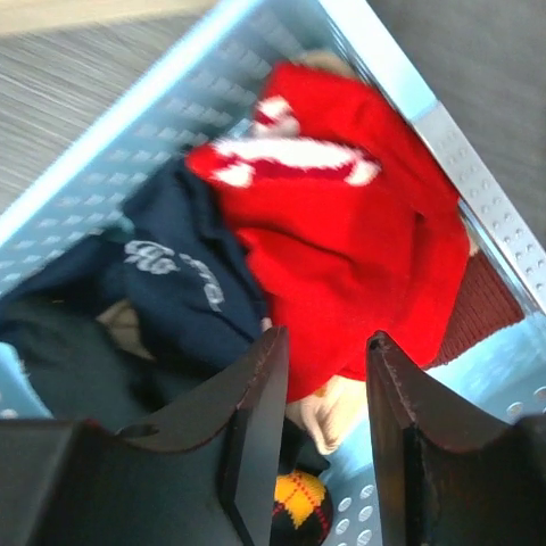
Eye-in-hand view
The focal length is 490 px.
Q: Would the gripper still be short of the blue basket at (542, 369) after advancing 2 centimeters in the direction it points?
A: yes
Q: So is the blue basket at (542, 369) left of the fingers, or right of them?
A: Right, no doubt.
